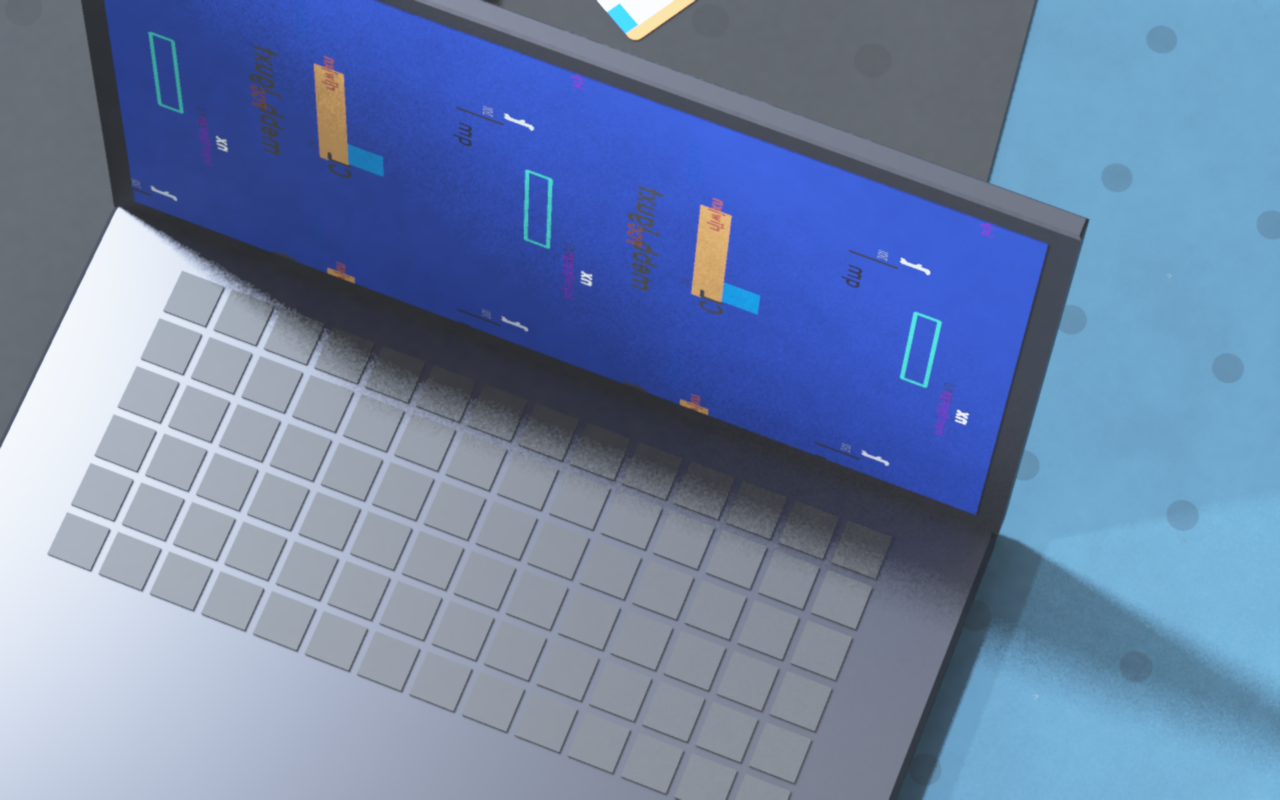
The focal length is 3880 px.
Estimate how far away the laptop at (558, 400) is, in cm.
135.1
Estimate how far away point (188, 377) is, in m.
1.332
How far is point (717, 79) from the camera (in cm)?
138.2
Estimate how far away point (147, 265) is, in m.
1.346
